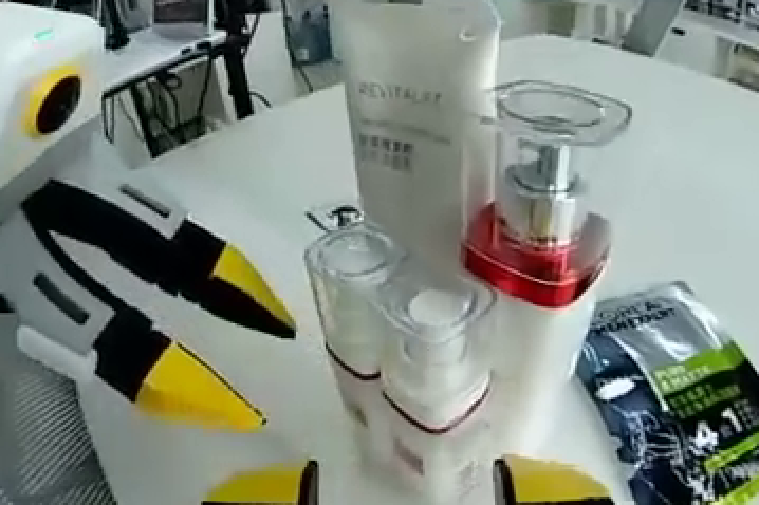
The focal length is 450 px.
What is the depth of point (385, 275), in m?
0.13
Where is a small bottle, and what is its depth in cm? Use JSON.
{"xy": [436, 347], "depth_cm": 11.1}
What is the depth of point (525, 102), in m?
0.10
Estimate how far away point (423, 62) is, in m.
0.12
